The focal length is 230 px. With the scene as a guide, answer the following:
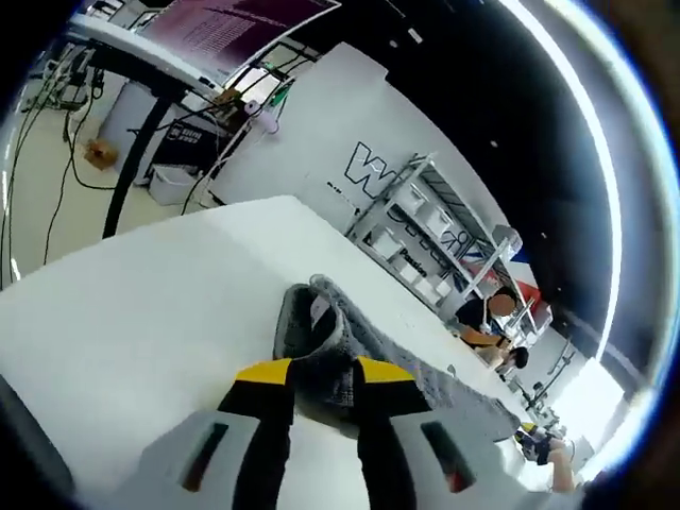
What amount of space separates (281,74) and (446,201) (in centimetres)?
288.3

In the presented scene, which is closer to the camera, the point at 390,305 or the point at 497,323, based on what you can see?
the point at 390,305

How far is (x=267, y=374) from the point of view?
8.6cm

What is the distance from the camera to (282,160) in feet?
7.798

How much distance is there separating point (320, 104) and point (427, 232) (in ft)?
6.151

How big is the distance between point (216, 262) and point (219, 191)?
2670 millimetres

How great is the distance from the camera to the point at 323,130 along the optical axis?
231.5 centimetres

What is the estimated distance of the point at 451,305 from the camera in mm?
1715

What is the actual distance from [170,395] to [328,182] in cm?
268.5

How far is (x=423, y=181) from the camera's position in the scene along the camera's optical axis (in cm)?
258.1

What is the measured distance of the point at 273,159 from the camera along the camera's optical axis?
2353 mm

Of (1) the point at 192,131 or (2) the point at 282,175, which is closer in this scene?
(1) the point at 192,131

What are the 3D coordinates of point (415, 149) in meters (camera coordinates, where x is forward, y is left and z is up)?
(2.510, -1.067, 1.386)

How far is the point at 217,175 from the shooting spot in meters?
2.326

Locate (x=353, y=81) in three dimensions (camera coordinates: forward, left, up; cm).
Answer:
(207.7, -24.3, 210.8)

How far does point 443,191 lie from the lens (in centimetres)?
237.5

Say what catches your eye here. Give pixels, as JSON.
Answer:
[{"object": "towel", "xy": [324, 340]}]
